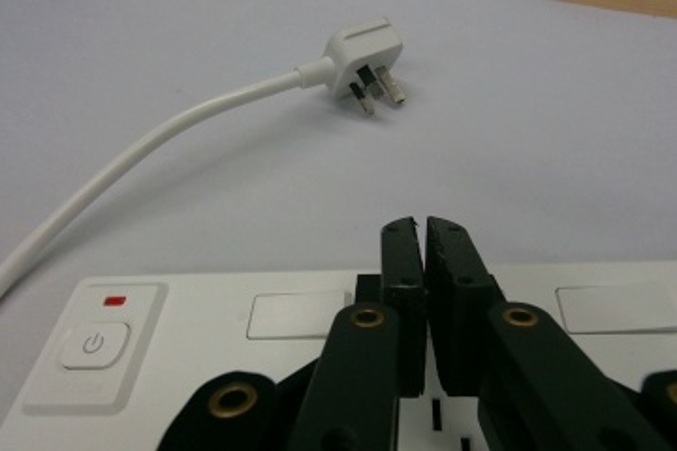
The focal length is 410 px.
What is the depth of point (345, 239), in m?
0.16
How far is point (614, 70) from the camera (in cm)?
21.2
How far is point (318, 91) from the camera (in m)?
0.22
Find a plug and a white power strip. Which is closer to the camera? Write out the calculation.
Plug: pixel (363, 47), depth ≈ 18.5 cm
White power strip: pixel (155, 333), depth ≈ 11.8 cm
Comparison: 11.8 < 18.5
Closer to the camera: white power strip
